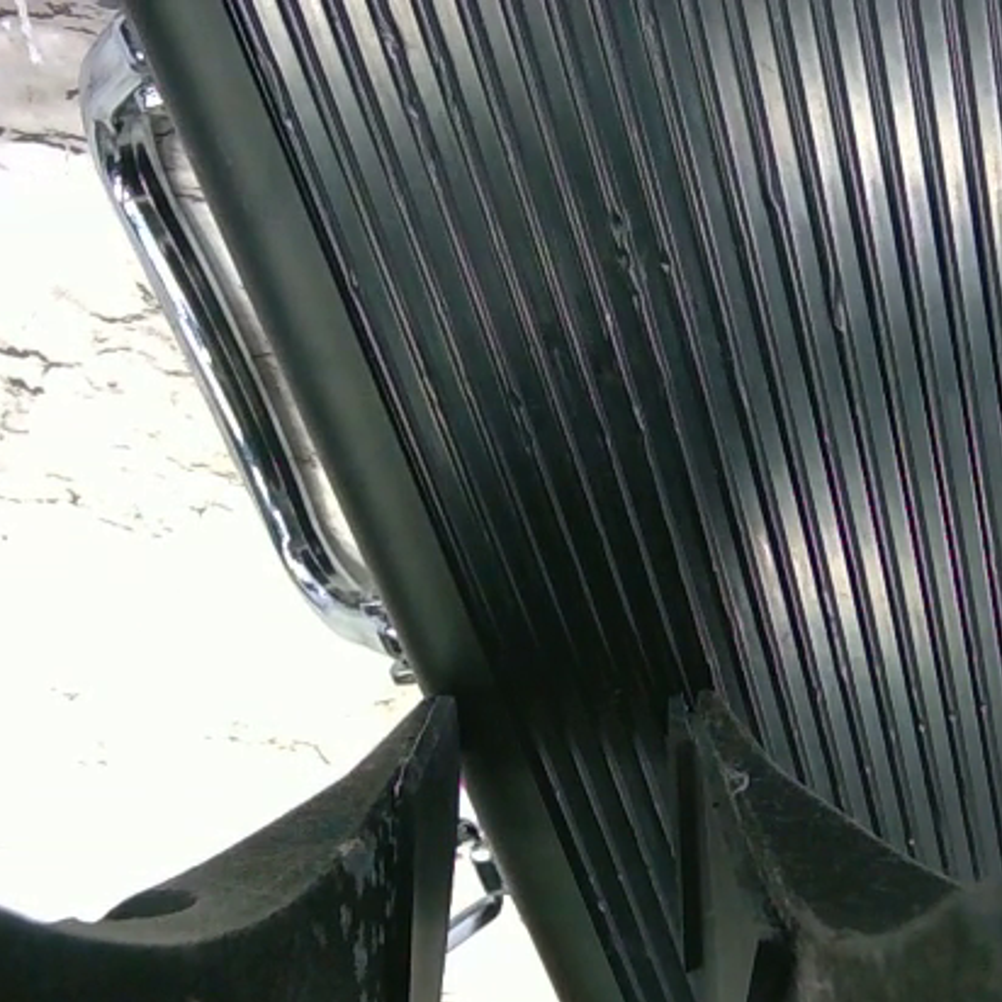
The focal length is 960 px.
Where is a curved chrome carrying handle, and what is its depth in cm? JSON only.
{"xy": [117, 96], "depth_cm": 16.2}
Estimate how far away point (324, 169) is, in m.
0.115
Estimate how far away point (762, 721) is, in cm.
14.9
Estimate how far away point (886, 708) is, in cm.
14.7
